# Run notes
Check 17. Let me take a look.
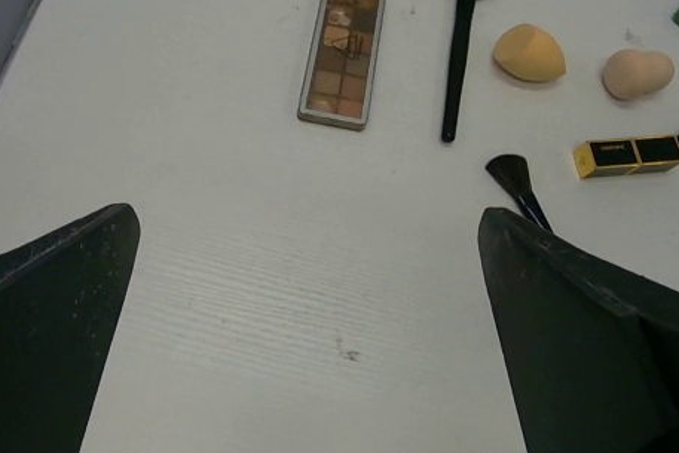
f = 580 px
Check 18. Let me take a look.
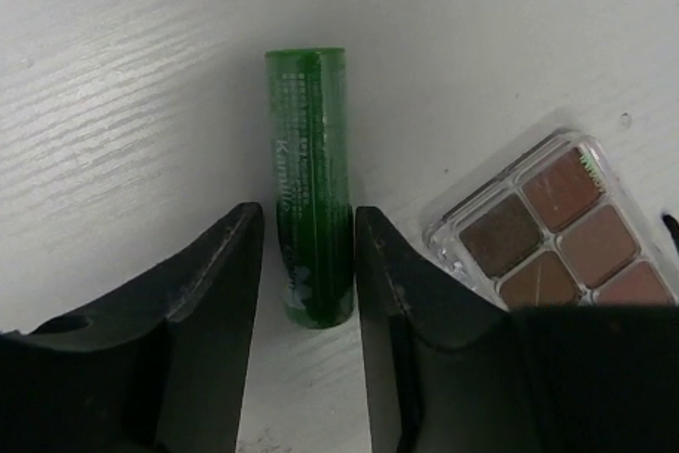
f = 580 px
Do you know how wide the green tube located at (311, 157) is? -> 17mm
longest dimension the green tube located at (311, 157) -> 66mm
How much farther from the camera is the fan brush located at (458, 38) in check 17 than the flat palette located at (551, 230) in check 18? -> 302mm
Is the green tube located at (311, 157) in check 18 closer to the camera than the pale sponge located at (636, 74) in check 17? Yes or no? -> Yes
